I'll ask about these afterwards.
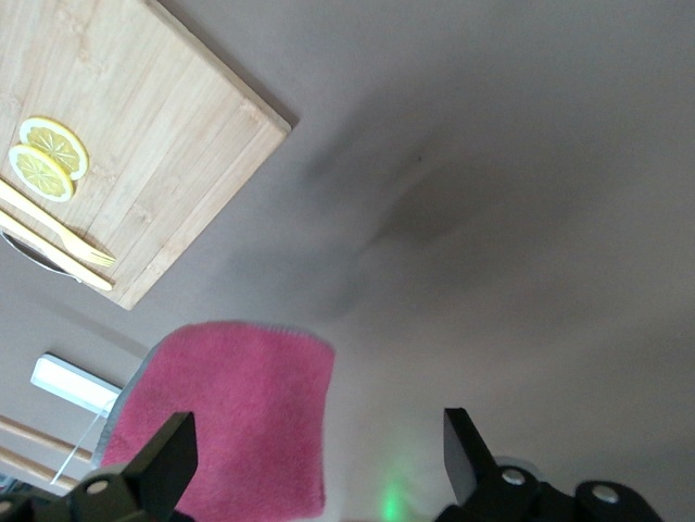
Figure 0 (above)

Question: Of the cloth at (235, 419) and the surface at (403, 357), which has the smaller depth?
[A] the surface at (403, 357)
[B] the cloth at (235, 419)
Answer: B

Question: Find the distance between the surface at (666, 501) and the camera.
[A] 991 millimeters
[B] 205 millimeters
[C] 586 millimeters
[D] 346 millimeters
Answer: C

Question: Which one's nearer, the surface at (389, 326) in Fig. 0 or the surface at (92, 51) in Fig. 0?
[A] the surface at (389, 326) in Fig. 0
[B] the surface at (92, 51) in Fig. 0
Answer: B

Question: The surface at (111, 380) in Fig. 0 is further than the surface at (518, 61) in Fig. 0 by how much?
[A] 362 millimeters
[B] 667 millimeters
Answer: A

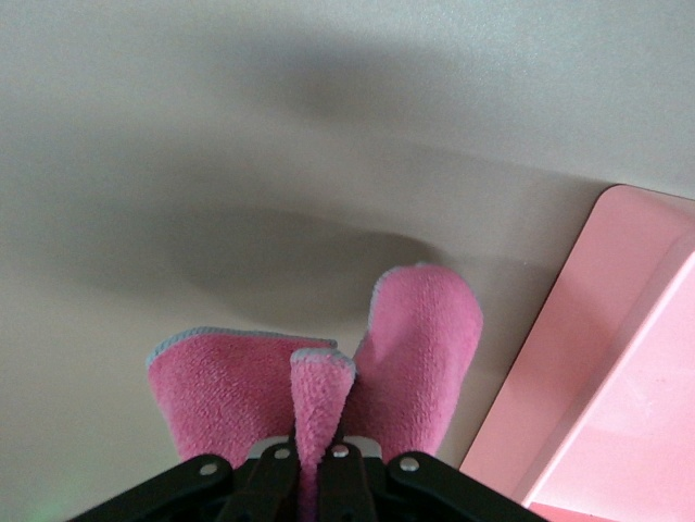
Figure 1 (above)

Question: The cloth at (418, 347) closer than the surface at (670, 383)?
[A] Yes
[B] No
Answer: A

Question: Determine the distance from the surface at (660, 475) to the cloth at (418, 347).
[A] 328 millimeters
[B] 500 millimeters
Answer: A

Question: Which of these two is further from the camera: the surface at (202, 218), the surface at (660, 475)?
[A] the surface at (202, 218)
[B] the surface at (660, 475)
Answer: B

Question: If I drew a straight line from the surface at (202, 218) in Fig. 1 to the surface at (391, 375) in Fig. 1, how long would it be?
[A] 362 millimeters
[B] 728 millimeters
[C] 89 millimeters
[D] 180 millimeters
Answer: D

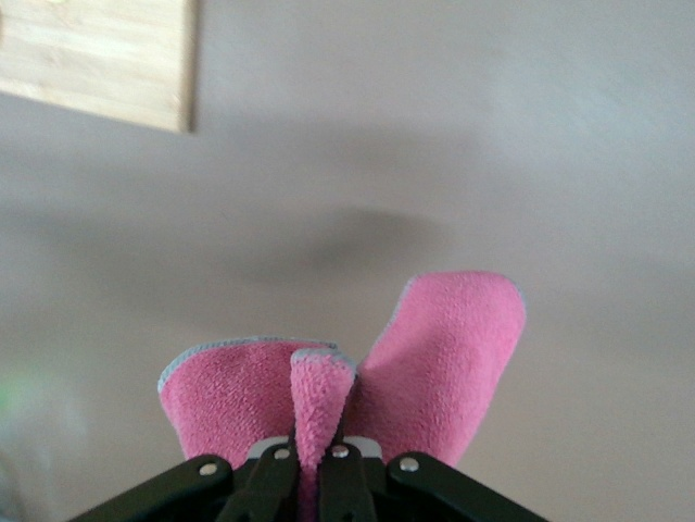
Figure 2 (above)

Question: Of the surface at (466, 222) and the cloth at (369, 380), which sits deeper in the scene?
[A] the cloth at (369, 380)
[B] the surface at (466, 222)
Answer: B

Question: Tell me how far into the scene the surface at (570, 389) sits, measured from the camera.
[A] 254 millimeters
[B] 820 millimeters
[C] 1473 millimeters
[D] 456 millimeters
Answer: D

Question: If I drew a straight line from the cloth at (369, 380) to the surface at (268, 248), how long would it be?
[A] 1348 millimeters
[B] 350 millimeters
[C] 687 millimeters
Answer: B

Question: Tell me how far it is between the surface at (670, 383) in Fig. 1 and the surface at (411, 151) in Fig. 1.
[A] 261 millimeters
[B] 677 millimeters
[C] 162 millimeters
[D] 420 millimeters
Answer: A

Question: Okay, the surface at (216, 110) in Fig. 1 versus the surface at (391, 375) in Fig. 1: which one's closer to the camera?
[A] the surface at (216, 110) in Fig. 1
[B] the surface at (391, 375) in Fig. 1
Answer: B

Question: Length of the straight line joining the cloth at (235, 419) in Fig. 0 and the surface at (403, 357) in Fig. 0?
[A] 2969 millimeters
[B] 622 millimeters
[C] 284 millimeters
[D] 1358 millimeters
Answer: C

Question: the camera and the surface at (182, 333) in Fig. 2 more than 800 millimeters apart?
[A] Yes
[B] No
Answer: B

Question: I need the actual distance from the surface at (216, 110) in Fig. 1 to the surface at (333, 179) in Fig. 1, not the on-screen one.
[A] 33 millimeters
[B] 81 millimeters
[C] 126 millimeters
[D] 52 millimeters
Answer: B

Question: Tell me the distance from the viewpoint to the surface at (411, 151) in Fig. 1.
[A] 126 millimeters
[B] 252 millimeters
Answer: B

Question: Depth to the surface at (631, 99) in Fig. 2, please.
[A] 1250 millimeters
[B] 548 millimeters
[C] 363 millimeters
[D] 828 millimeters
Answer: C

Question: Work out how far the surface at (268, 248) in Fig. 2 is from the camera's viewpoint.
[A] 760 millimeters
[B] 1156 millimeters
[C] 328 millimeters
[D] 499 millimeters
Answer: D

